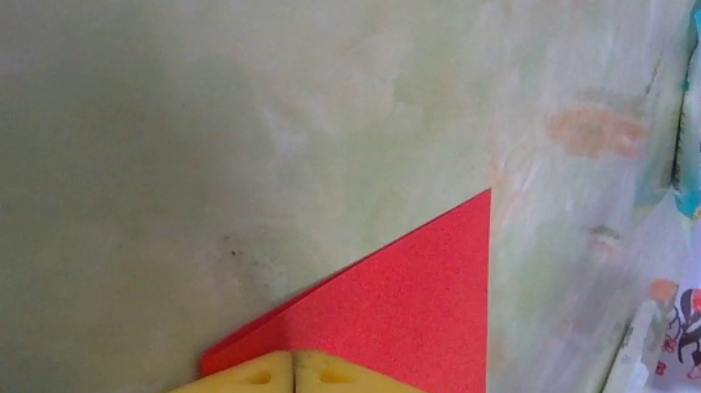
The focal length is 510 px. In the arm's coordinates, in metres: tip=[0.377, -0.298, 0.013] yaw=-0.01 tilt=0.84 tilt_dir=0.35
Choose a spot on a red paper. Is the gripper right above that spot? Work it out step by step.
Red paper: pixel (403, 312)
Where the gripper would land: (295, 343)
Offset right in the picture ≈ 0.036 m
Offset up in the picture ≈ -0.007 m (measured parallel to the ground, though from here the point appears above the landing spot)
Picture right, in the arm's axes = (cos(yaw), sin(yaw)) = (cos(-0.01), sin(-0.01)) = (1.000, -0.010)
Picture up, in the arm's axes = (-sin(yaw), cos(yaw)) = (0.010, 1.000)
Move = offset right · picture right + offset up · picture up = 0.036 · (1.000, -0.010) + (-0.007) · (0.010, 1.000) = (0.036, -0.007) m
Target = tip + move = (0.377, -0.298) + (0.036, -0.007) = (0.413, -0.305) m
Distance to move = √(0.036² + (-0.007)²) = 0.037 m
Lined up (within 0.02 m)? 0.037 ≥ 0.02, so no
